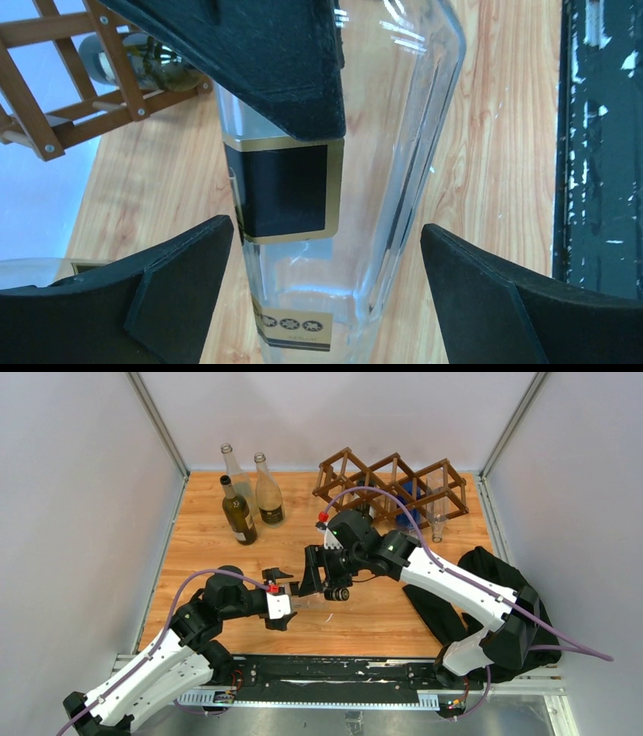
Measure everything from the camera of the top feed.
Q1. Robot, how far are your fingertips from the dark bottle located at (136, 65)? Round it. Reply in plain English.
A1. The distance separating the dark bottle located at (136, 65) from the fingertips is 39 cm.

